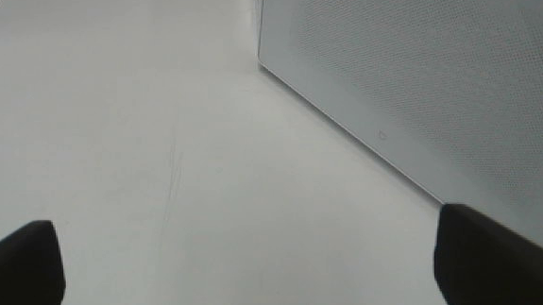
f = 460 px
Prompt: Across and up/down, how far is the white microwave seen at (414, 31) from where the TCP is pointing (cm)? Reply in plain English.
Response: About 13.0 cm right and 1.6 cm up.

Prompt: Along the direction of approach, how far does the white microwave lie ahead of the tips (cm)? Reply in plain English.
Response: The white microwave is 26.3 cm ahead.

